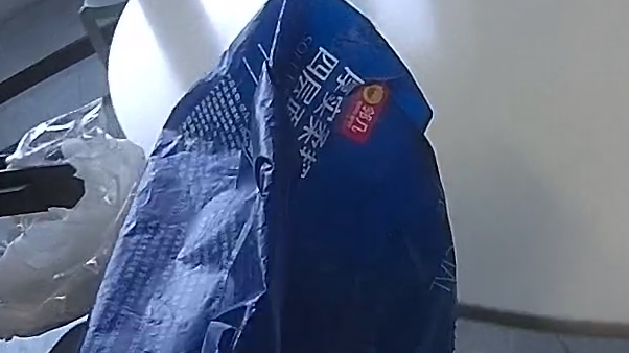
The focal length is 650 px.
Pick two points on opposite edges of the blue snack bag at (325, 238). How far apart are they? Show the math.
Physical size ~ 7.8 cm
Edges: (142, 177), (453, 281)
Apparent size = sqrt((453 - 142)**2 + (281 - 177)**2) = 328 px
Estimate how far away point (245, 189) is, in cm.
13.6
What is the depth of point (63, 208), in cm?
24.2
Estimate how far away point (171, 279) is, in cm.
13.5
